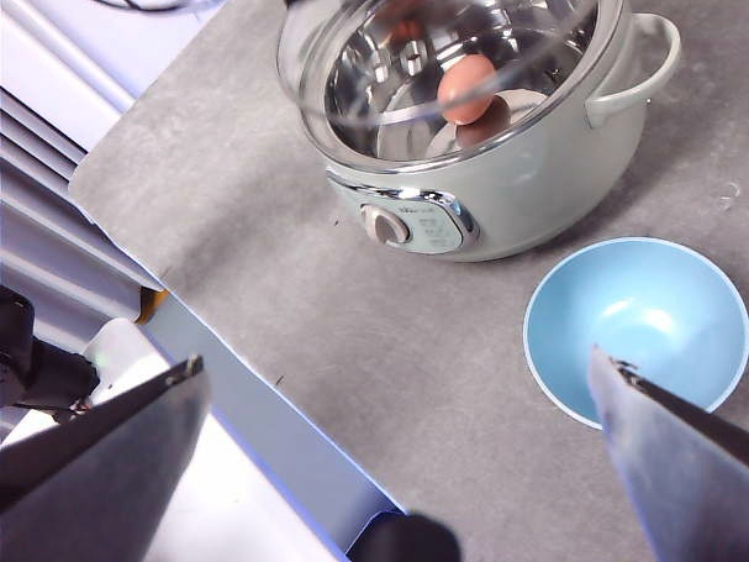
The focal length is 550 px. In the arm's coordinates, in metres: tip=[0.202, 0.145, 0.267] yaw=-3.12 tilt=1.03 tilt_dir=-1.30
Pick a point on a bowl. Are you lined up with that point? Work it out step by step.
Bowl: pixel (638, 327)
Going straight down, the gripper lands at: (558, 540)
Gap right in the picture ≈ 0.072 m
Gap up in the picture ≈ 0.119 m
Picture right, in the arm's axes = (cos(yaw), sin(yaw)) = (cos(-3.12), sin(-3.12)) = (-1.000, -0.022)
Picture up, in the arm's axes = (-sin(yaw), cos(yaw)) = (0.022, -1.000)
Move = gap right × picture right + gap up × picture up = 0.072 × (-1.000, -0.022) + 0.119 × (0.022, -1.000) = (-0.069, -0.121) m
Target = tip + move = (0.202, 0.145) + (-0.069, -0.121) = (0.133, 0.024) m
Length of the move = √((-0.069)² + (-0.121)²) = 0.139 m
Lined up (within 0.02 m)? 0.139 ≥ 0.02, so no
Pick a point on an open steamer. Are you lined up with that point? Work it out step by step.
Open steamer: pixel (518, 205)
Going straight down, the gripper lands at: (558, 540)
Gap right in the picture ≈ 0.014 m (measured in the arm's xy plane; from this camera angle, the point appears left of the landing spot)
Gap up in the picture ≈ 0.186 m
Picture right, in the arm's axes = (cos(yaw), sin(yaw)) = (cos(-3.12), sin(-3.12)) = (-1.000, -0.022)
Picture up, in the arm's axes = (-sin(yaw), cos(yaw)) = (0.022, -1.000)
Move = gap right × picture right + gap up × picture up = 0.014 × (-1.000, -0.022) + 0.186 × (0.022, -1.000) = (-0.010, -0.186) m
Target = tip + move = (0.202, 0.145) + (-0.010, -0.186) = (0.192, -0.041) m
Length of the move = √((-0.010)² + (-0.186)²) = 0.186 m
Lined up (within 0.02 m)? 0.186 ≥ 0.02, so no
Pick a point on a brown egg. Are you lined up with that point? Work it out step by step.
Brown egg: pixel (465, 89)
Going straight down, the gripper lands at: (558, 540)
Gap right in the picture ≈ -0.011 m
Gap up in the picture ≈ 0.291 m
Picture right, in the arm's axes = (cos(yaw), sin(yaw)) = (cos(-3.12), sin(-3.12)) = (-1.000, -0.022)
Picture up, in the arm's axes = (-sin(yaw), cos(yaw)) = (0.022, -1.000)
Move = gap right × picture right + gap up × picture up = -0.011 × (-1.000, -0.022) + 0.291 × (0.022, -1.000) = (0.017, -0.291) m
Target = tip + move = (0.202, 0.145) + (0.017, -0.291) = (0.219, -0.146) m
Length of the move = √(0.017² + (-0.291)²) = 0.291 m
Lined up (within 0.02 m)? 0.291 ≥ 0.02, so no
